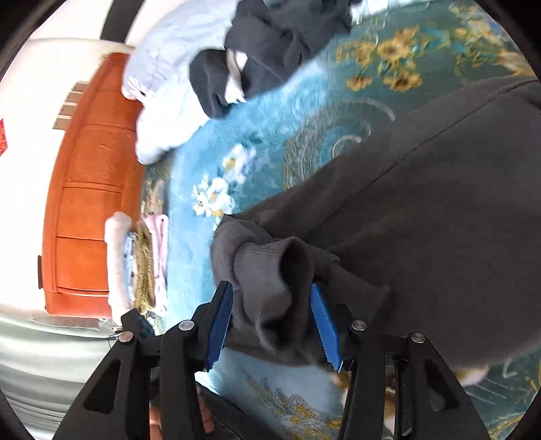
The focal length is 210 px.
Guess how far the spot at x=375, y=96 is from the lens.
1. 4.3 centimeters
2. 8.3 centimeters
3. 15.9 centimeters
3
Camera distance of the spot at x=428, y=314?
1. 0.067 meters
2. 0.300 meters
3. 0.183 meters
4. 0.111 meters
4
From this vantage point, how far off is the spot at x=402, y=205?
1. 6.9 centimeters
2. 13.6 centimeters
2
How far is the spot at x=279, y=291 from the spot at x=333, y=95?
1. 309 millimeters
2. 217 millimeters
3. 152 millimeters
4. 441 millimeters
2
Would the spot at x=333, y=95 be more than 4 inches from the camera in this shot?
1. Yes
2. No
1
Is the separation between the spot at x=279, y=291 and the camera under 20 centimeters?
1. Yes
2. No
1
